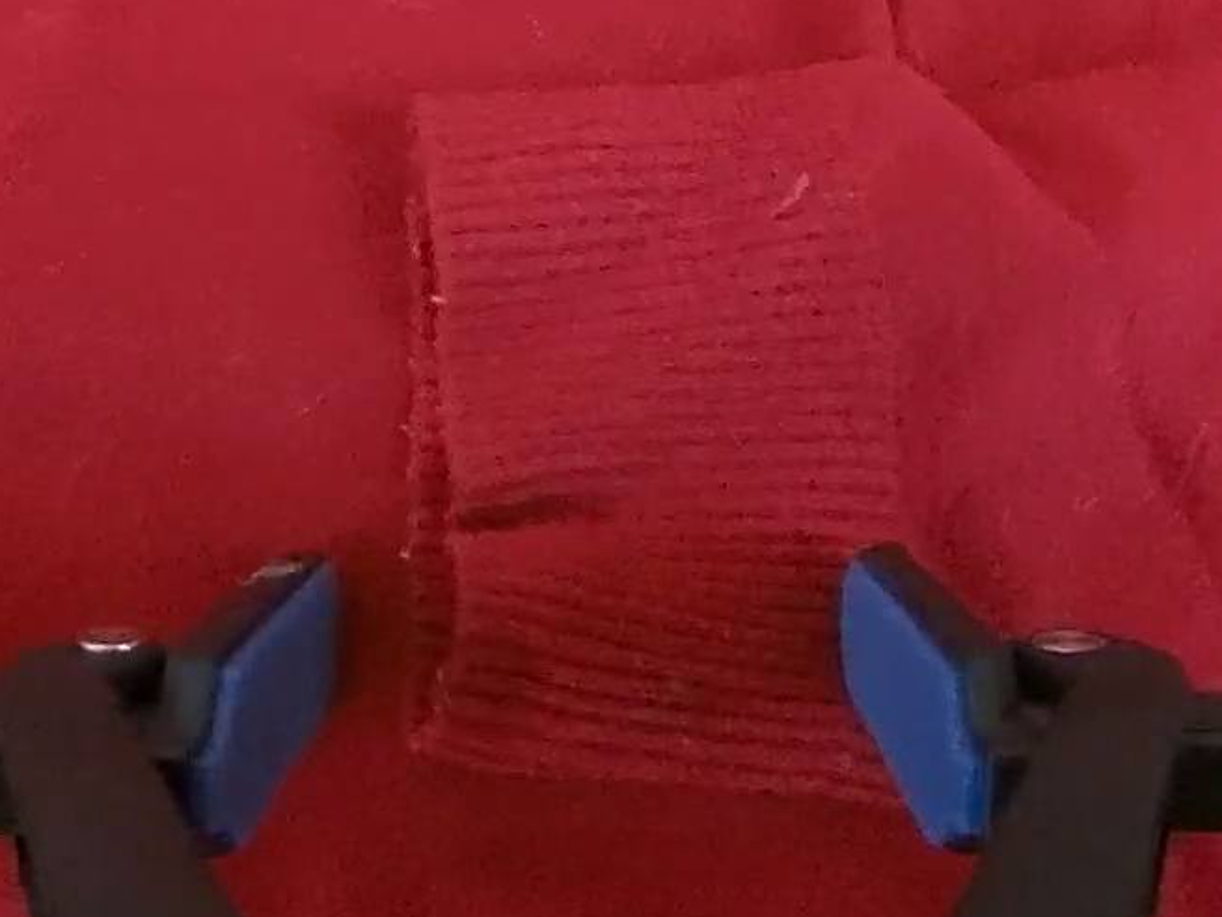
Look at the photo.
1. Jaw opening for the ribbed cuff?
5.8 cm.
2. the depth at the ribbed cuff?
16.1 cm.
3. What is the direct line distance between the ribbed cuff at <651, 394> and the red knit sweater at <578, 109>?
4.0 cm.
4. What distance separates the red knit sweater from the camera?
17.6 cm.
